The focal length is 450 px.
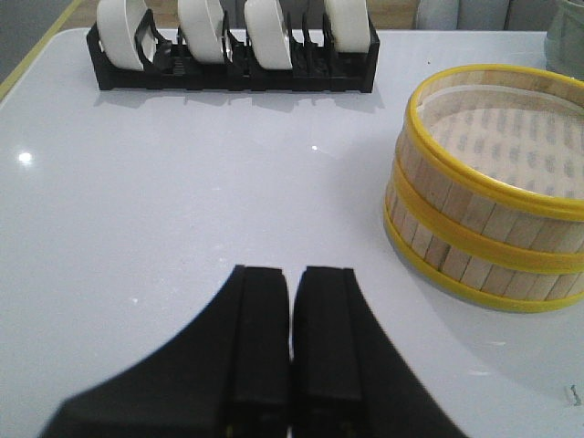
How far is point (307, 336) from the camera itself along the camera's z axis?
0.284 ft

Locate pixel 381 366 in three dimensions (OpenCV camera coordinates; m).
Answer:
(0.016, 0.030, 0.080)

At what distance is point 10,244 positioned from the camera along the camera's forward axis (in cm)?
43.7

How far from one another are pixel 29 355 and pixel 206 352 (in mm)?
351

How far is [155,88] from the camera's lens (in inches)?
25.97

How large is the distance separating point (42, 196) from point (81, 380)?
0.23 metres

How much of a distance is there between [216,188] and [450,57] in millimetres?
506

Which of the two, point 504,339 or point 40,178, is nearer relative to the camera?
point 504,339

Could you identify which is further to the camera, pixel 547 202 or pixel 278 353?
pixel 547 202

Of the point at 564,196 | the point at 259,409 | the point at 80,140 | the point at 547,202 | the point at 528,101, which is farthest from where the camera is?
the point at 80,140

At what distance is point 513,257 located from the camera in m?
0.36

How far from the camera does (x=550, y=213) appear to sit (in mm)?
323

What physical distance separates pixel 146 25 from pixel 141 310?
468 millimetres

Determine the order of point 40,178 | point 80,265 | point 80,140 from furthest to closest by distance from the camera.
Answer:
point 80,140 → point 40,178 → point 80,265

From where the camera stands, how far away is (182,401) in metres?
0.06

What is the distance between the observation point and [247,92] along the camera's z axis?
2.191 ft

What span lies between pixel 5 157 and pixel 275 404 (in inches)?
22.82

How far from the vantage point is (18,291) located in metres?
0.40

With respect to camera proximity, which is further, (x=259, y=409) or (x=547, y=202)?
(x=547, y=202)

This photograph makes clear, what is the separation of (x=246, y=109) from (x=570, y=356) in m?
0.47

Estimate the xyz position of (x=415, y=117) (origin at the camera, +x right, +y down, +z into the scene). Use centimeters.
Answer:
(10.5, -7.0, 38.5)

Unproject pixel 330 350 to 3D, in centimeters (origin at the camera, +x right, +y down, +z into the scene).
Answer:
(0.7, 2.8, 8.3)

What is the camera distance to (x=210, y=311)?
92 millimetres
